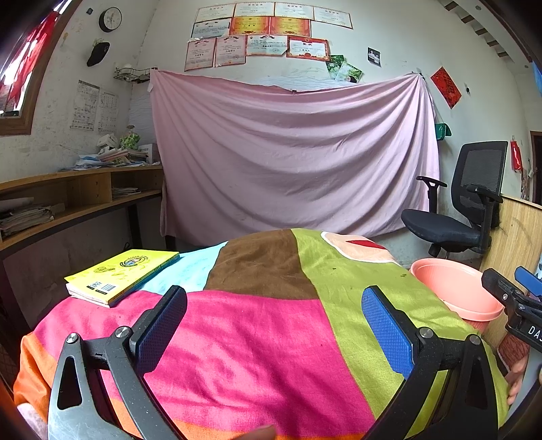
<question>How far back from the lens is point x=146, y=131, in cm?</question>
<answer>103.6 cm.</answer>
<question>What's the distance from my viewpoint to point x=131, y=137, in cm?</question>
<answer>90.7 cm.</answer>
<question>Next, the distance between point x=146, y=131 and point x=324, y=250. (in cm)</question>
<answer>127.3 cm.</answer>
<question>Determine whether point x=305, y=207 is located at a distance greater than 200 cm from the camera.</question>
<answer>No.</answer>
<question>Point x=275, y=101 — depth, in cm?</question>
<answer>103.0 cm.</answer>
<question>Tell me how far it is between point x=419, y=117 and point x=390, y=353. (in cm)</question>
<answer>162.9 cm.</answer>
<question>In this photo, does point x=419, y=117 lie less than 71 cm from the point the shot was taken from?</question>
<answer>No.</answer>
